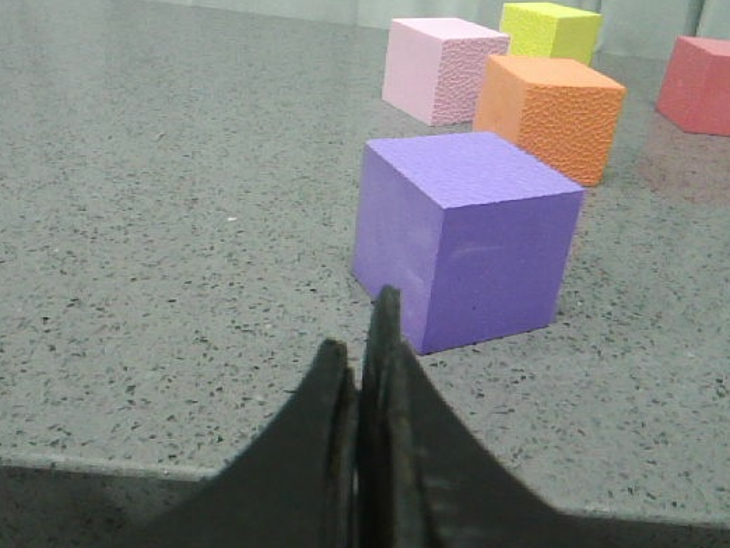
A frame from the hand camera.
I wonder if pixel (663, 422) is further away from the camera than pixel (175, 171). Write 1 for yes and 0 for no.
Answer:
0
How far away from the viewer does pixel (547, 494) sit? Roughly is fine.
Answer:
20 centimeters
How much further from the camera does pixel (386, 252) appear to be than pixel (596, 502)? Roughly is fine.
Answer:
6 centimeters
What is the distance between the camera and pixel (306, 280)? Roughly is fine.
Answer:
28 centimeters
How far does pixel (544, 305) lie from the point of view of this shot? Roughly is fine.
Answer:
26 centimeters
